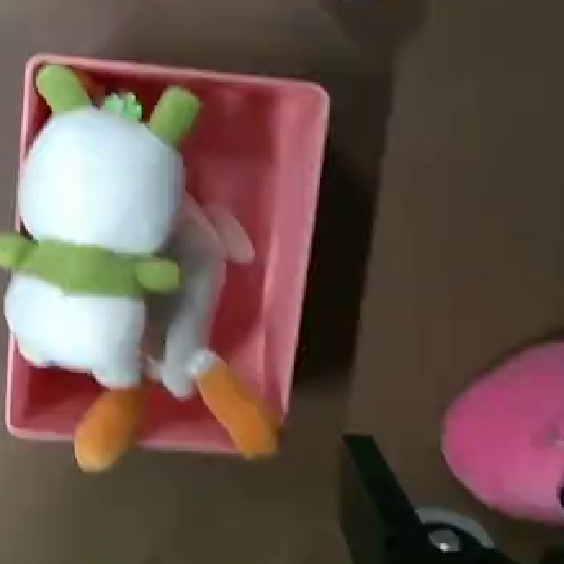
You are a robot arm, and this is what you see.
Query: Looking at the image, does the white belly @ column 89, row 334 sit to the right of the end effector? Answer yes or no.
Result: No
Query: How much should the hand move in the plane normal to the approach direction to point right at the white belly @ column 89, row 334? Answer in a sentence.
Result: Move the gripper 69 mm to the left and 67 mm down.
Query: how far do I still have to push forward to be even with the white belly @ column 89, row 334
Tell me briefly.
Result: I'd say 309 mm.
